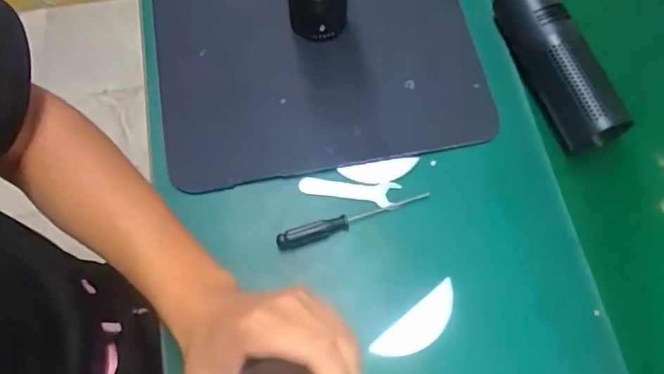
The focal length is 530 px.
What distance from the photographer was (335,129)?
1.808 ft

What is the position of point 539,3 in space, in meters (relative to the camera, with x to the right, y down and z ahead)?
(0.189, -0.167, 0.480)

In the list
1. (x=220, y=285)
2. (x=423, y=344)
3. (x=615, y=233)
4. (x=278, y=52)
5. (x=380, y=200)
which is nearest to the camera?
(x=220, y=285)

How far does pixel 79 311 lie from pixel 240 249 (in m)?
0.163

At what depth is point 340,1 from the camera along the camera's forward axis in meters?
0.446

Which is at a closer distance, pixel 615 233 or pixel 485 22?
pixel 485 22

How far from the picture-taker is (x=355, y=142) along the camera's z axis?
0.548 meters

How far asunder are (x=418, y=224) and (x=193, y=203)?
0.190 metres

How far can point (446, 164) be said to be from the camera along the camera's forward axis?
45.8 centimetres

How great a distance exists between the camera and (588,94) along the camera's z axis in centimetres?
43.5

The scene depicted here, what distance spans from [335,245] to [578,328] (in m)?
0.205

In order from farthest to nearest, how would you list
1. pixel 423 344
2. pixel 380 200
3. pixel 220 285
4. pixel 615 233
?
pixel 615 233, pixel 380 200, pixel 423 344, pixel 220 285

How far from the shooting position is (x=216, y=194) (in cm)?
44.2

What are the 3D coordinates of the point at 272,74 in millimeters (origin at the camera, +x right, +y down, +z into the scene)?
(-61, -116, 539)

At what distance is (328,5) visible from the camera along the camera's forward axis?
0.450m

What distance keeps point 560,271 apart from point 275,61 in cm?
32.8

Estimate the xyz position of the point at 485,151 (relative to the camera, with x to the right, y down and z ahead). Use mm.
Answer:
(135, -31, 464)

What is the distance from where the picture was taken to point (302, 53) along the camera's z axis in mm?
508

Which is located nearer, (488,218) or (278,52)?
(488,218)

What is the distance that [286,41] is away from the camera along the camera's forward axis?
0.506m

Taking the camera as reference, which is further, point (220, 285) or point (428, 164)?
point (428, 164)

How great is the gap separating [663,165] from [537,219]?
1.058 m

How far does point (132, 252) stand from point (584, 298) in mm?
350
